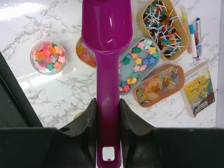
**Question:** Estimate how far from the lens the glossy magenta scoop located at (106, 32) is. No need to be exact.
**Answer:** Looks like 6 in.

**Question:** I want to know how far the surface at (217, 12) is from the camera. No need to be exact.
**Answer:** That's 19 in.

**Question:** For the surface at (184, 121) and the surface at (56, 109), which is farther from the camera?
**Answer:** That's the surface at (184, 121).

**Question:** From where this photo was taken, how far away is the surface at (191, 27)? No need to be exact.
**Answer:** 18 in from the camera.

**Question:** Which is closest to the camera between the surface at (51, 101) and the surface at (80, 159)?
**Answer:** It's the surface at (80, 159).

